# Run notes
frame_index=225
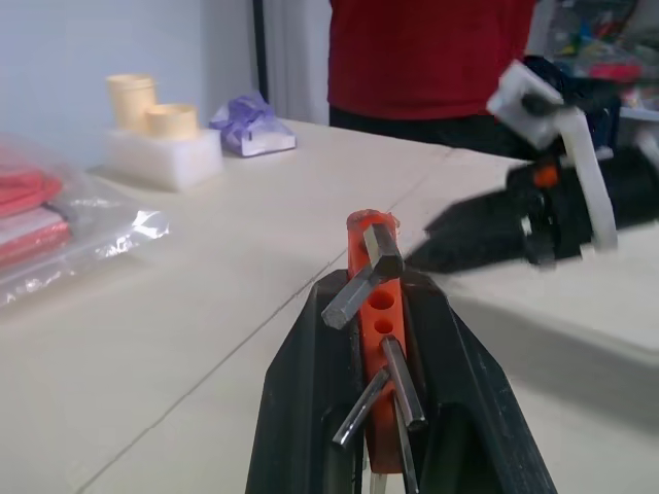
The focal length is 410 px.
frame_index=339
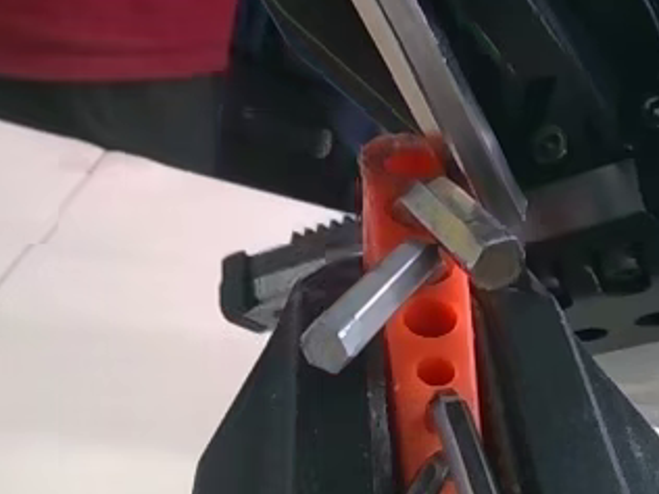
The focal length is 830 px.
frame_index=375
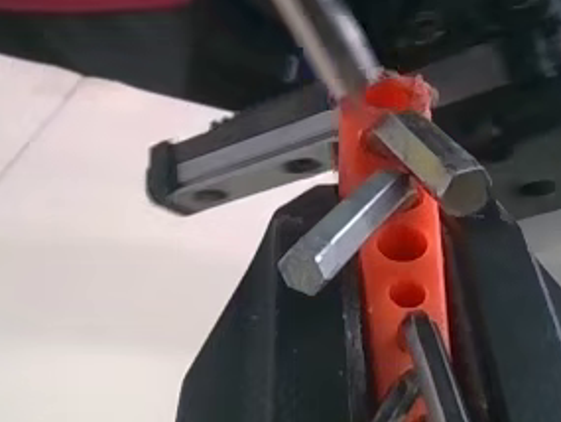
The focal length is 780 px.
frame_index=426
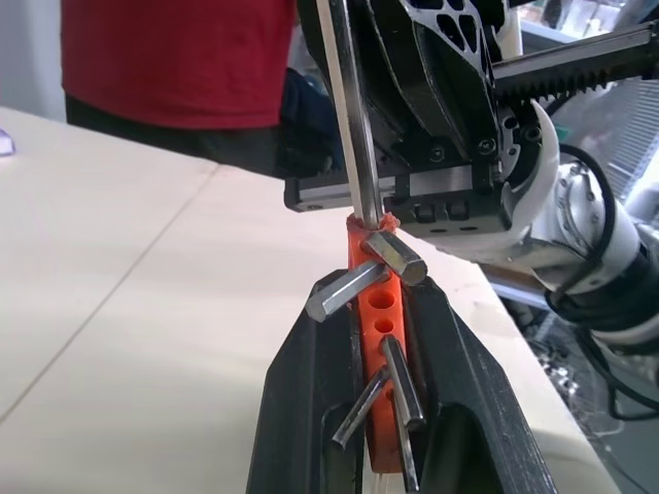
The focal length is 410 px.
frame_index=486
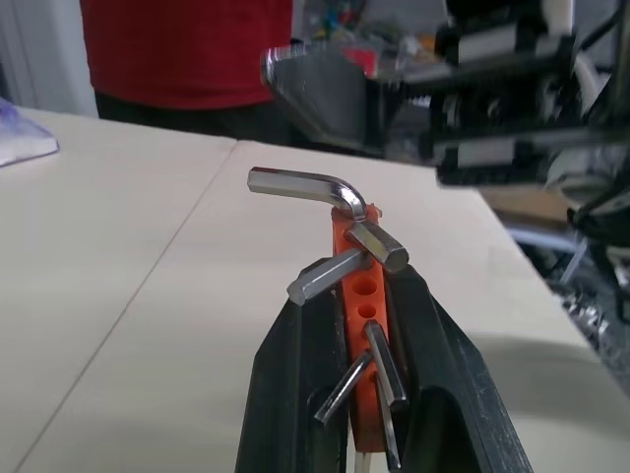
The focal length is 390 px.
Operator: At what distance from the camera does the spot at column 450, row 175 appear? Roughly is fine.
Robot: ~0.14 m
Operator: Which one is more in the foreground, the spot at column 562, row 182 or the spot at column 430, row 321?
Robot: the spot at column 430, row 321
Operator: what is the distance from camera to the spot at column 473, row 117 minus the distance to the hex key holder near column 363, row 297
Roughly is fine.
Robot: ~0.06 m
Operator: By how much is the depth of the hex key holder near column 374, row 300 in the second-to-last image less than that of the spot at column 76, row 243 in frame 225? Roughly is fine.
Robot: 0.22 m
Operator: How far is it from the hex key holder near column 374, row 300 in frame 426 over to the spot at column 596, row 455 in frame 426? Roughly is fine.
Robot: ~0.33 m
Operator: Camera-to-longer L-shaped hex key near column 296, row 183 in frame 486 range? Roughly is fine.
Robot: ~0.09 m
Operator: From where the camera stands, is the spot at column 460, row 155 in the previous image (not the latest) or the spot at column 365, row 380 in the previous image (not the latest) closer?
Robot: the spot at column 365, row 380 in the previous image (not the latest)
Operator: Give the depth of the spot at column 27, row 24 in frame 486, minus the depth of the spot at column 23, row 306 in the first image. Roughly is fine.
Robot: 0.53 m
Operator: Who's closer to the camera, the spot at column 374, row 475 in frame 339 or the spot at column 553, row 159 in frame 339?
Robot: the spot at column 374, row 475 in frame 339
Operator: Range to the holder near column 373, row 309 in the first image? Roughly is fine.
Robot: ~0.07 m
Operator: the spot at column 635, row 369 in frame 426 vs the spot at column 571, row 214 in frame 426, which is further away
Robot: the spot at column 635, row 369 in frame 426
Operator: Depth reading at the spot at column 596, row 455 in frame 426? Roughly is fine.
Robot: ~0.30 m
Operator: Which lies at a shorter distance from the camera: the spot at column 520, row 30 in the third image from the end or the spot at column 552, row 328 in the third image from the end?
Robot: the spot at column 552, row 328 in the third image from the end
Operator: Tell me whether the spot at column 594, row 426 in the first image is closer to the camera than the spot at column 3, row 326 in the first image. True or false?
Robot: true
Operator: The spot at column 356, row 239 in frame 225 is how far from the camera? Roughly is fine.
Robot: ~0.08 m
